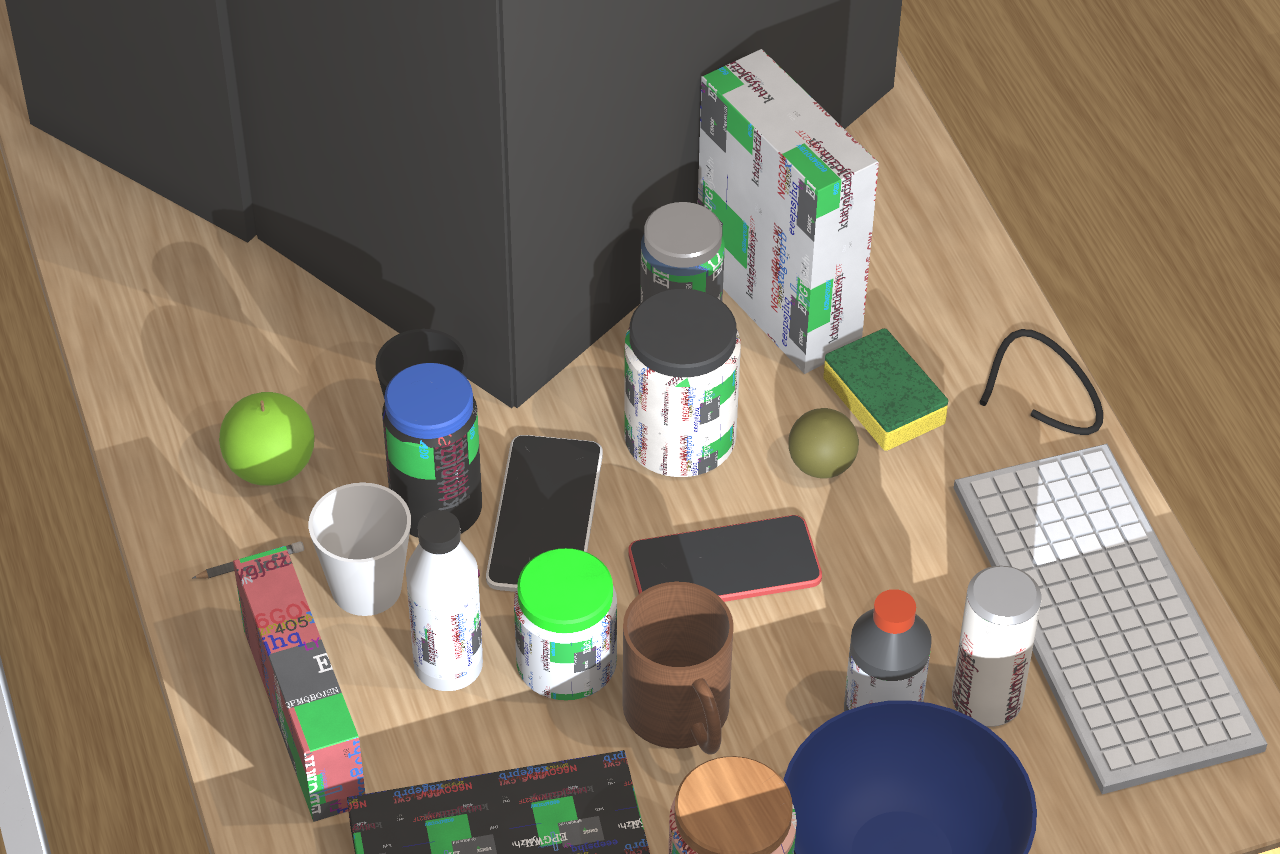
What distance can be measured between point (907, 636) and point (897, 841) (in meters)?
0.15

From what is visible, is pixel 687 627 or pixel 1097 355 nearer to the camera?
pixel 687 627

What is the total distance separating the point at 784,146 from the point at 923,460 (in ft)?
0.91

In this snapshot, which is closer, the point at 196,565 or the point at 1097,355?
the point at 196,565

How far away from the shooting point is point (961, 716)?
213.8cm

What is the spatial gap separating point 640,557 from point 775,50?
17.57 inches

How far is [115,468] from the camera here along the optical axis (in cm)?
236.8

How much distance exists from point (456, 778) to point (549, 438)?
0.35 m

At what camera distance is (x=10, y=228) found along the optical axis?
3573 millimetres

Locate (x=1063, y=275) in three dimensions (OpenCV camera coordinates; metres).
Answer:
(0.502, -0.179, 3.535)

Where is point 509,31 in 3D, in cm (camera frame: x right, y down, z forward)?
(-9.2, -27.9, 210.9)

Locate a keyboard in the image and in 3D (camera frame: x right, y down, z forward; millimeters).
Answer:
[1111,620], at (356, 146, 2257)

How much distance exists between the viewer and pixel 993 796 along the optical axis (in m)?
2.14

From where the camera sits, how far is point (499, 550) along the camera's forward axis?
230.7 cm

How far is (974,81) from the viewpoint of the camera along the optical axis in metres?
3.75

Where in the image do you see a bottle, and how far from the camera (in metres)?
(444, 605), 2.150 metres

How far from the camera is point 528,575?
85.74 inches

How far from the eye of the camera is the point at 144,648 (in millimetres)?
3172

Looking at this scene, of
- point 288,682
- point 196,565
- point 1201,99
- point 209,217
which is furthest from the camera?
point 1201,99
